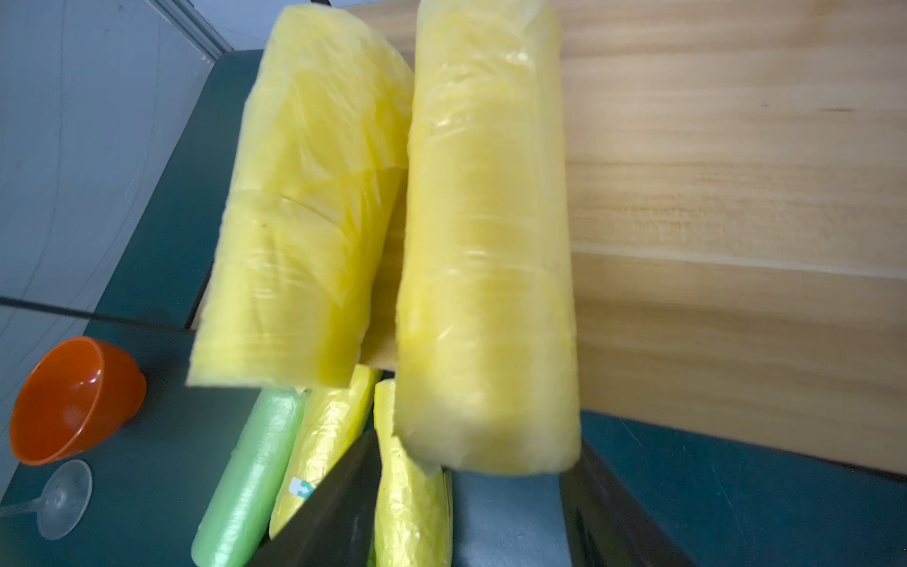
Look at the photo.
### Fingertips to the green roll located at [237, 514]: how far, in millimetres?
280

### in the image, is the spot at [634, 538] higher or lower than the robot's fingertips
lower

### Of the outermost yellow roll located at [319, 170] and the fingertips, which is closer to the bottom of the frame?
the fingertips

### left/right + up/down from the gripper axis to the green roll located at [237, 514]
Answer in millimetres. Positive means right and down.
-187, 189

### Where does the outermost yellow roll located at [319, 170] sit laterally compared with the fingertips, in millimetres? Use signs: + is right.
-54

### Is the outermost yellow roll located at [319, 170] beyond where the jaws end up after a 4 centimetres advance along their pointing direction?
yes

